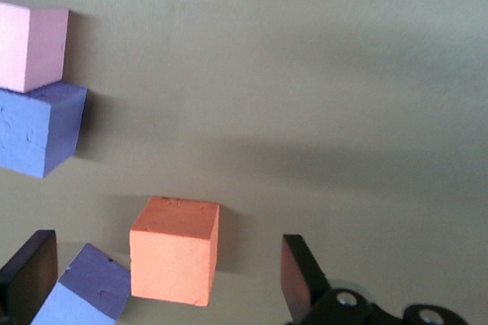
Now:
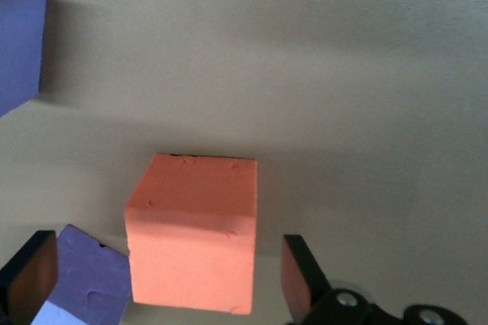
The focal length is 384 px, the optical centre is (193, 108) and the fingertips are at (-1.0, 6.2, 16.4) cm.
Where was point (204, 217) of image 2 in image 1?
[179, 239]
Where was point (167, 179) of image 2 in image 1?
[158, 213]
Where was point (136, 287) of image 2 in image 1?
[134, 286]
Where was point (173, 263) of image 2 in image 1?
[158, 269]
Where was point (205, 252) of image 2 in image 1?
[179, 262]
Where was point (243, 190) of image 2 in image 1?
[206, 222]
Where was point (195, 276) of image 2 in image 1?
[172, 278]
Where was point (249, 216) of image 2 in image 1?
[207, 239]
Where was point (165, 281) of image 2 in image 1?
[153, 281]
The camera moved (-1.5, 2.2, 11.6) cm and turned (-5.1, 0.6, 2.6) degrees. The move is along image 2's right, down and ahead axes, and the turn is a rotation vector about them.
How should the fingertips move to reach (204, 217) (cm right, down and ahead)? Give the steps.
In image 1: (179, 239)
Lens distortion: small
With the camera's turn undone = (179, 239) rotated by (5.1, -0.6, -2.6) degrees = (180, 202)
Shift in x = 180 - 204 = -24 px
Pixels from centre = 180 - 193 = -13 px
Depth = (focal length × move right - pixels from centre × move ahead) / shift = (384 × (-1.5) - (-13) × 11.6) / (-24) = (-576 - (-150.8)) / (-24) = -425.2 / (-24) = 17.7 cm
Right of the camera = (x - centre x) × depth / focal length = (204 - 193) × 17.7 / 384 = 0.5 cm
Down from the camera = (y - centre y) × depth / focal length = (217 - 108) × 17.7 / 384 = 5.0 cm
From the fingertips = (right, down, depth) - fingertips = (0.5, 5.0, 17.7) - (-1.0, 6.2, 16.4) = (1.5, -1.2, 1.3) cm
Would the fingertips close on that exact spot? maybe
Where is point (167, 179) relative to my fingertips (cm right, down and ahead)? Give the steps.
In image 1: (158, 213)
Lens distortion: small
With the camera's turn undone = (158, 213) rotated by (5.1, -0.6, -2.6) degrees = (159, 179)
Shift in x = 159 - 167 = -8 px, too small to triangulate
Depth by eye ≈ 20.6 cm
Right of the camera = (x - centre x) × depth / focal length = (167 - 193) × 20.6 / 384 = -1.4 cm
Down from the camera = (y - centre y) × depth / focal length = (179 - 108) × 20.6 / 384 = 3.8 cm
From the fingertips = (right, down, depth) - fingertips = (-1.4, 3.8, 20.6) - (-1.0, 6.2, 16.4) = (-0.4, -2.4, 4.2) cm
Would the fingertips close on that exact spot? no
